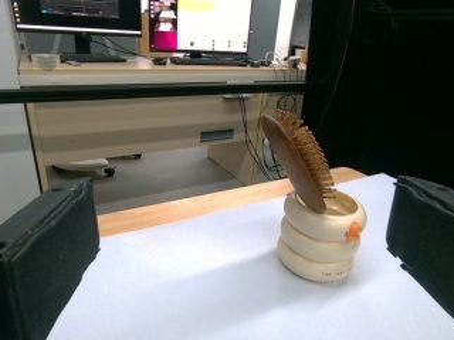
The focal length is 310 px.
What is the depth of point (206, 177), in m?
2.06
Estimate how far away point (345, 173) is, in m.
0.76
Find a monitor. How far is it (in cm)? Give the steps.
Location: (199, 27)
Edge pixels: (149, 29), (250, 29)
Size in the image = 250 − 149 = 101 px
True size ≈ 61.0 cm
Depth = focal length × true size ÷ size in the image = 310 × 61.0 ÷ 101 = 187.2 cm
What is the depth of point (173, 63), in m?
1.65
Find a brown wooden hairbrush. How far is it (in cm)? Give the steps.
Location: (297, 149)
Edge pixels: (285, 169), (320, 150)
Size in the image = √((320 − 285)² + (169 − 150)²) = 40 px
True size ≈ 4.2 cm
Depth = focal length × true size ÷ size in the image = 310 × 4.2 ÷ 40 = 32.5 cm
